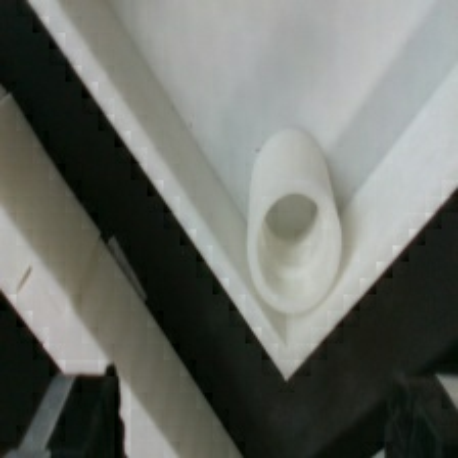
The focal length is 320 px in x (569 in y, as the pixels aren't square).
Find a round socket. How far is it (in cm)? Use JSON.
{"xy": [293, 242], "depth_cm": 13.4}
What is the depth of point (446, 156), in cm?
10.3
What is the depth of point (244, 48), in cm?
11.8
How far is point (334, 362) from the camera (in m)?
0.163
